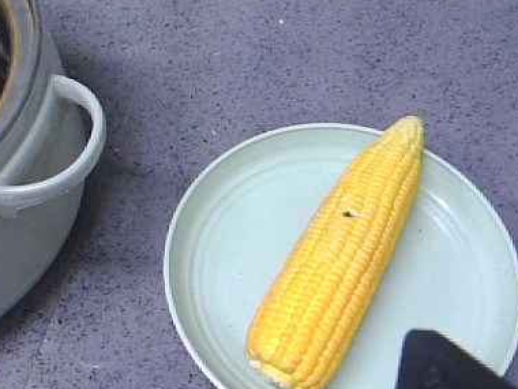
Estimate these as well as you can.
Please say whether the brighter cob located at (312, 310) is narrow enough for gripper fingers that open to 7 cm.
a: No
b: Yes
b
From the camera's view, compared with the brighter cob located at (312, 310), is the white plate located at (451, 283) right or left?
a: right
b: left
a
